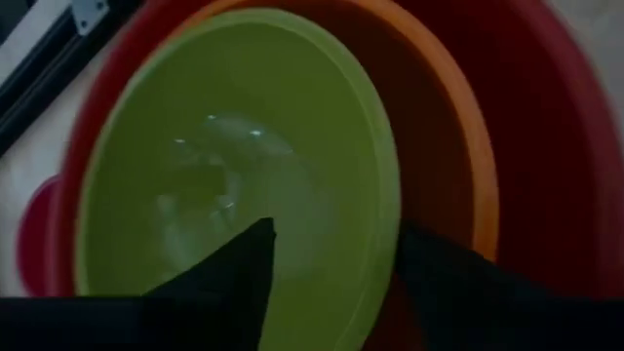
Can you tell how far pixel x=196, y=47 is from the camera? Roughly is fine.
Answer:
0.16 m
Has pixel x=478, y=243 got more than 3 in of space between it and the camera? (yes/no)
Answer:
yes
